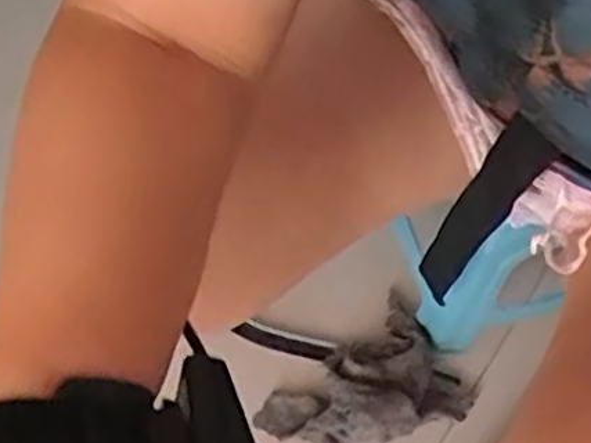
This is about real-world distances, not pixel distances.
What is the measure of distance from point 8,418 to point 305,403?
1.813ft

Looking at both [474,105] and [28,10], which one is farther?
[28,10]

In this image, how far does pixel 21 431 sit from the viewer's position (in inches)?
9.83

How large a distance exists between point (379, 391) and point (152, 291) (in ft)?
1.639

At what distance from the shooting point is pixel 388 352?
796 mm

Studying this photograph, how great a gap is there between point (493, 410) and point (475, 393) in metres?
0.022

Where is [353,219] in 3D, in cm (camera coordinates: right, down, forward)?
(3.3, -0.1, 47.7)

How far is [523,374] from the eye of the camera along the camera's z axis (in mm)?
812

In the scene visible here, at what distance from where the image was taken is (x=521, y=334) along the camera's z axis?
2.705 feet

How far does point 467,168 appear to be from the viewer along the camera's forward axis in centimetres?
50.9

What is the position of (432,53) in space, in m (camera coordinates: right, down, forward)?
(0.074, -0.091, 0.460)

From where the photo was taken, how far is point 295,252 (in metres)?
0.452

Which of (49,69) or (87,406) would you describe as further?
(49,69)

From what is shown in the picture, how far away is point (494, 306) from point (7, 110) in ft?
2.529

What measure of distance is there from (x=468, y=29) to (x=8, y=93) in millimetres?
950

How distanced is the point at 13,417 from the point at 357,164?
255mm

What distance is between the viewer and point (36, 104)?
296 millimetres

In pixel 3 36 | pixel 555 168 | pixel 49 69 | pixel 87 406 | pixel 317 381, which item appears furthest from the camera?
pixel 3 36

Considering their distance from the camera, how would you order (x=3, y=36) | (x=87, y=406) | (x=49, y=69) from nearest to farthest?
1. (x=87, y=406)
2. (x=49, y=69)
3. (x=3, y=36)

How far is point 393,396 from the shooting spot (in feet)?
2.477

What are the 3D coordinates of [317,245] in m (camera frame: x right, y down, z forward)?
(0.012, 0.013, 0.462)

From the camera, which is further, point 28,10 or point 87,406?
point 28,10

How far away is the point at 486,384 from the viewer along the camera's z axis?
0.806m
